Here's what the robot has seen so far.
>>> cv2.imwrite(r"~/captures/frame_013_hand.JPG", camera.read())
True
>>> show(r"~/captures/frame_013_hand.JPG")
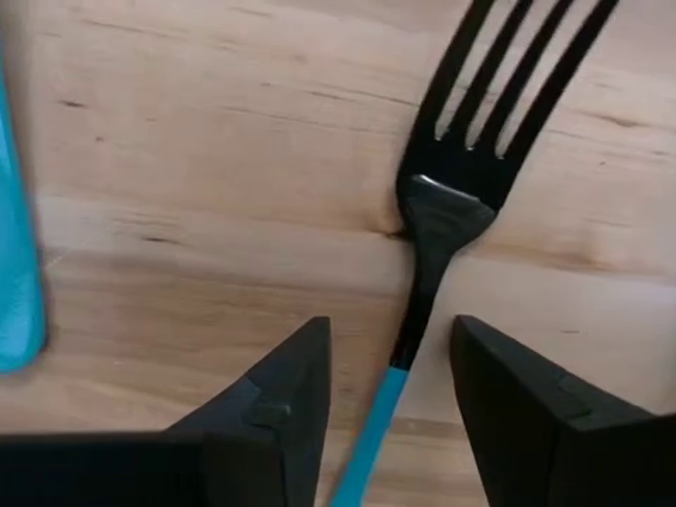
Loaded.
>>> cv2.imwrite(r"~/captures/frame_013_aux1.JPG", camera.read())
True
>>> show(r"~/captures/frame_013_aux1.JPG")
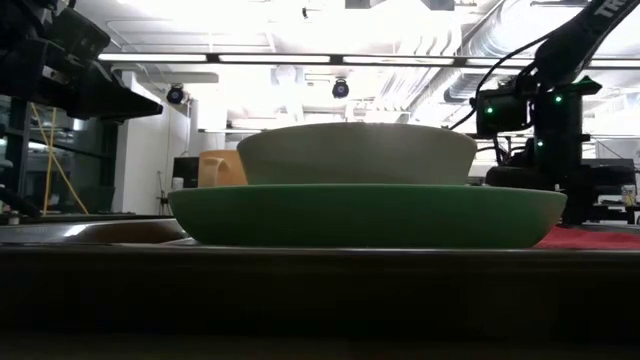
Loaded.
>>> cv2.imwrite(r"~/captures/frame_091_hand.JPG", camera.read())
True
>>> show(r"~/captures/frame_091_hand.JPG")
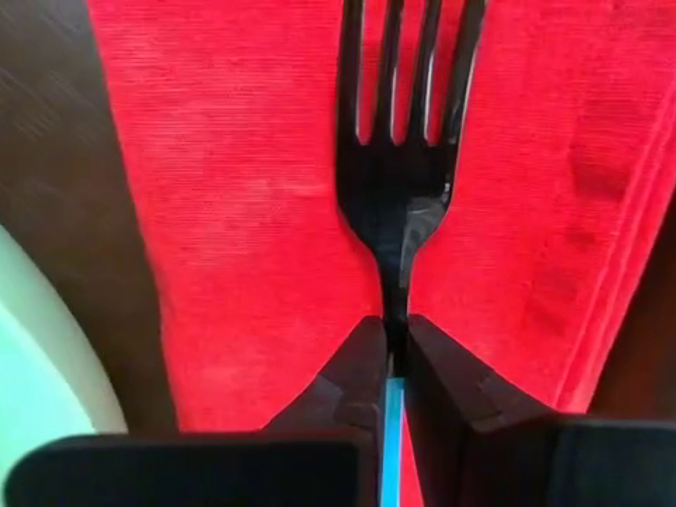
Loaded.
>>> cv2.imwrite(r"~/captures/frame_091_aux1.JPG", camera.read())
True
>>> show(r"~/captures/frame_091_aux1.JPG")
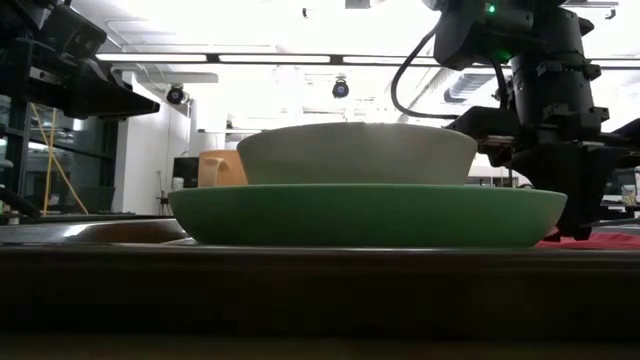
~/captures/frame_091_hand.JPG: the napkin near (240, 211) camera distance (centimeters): 10
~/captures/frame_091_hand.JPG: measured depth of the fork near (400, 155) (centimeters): 9
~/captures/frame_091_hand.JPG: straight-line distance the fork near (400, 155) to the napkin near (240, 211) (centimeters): 4
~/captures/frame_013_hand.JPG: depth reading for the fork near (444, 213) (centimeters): 10
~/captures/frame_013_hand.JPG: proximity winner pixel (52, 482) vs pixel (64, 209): pixel (52, 482)
